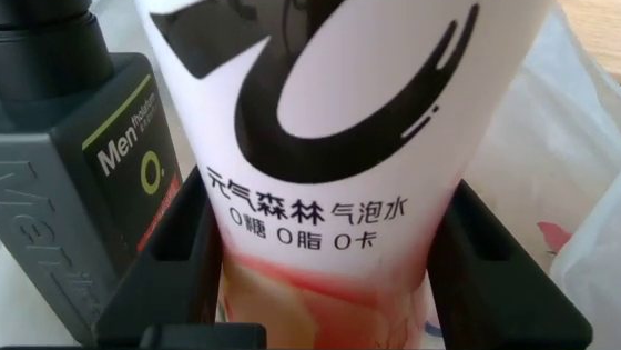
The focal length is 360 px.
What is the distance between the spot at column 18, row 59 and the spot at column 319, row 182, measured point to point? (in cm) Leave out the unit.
9.1

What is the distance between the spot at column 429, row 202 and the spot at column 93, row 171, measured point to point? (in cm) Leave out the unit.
9.2

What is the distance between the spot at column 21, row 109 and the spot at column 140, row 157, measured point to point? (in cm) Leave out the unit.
3.8

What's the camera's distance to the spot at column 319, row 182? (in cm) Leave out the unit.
6.4

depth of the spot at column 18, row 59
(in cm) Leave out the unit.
9.2

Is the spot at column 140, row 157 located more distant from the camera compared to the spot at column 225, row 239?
Yes

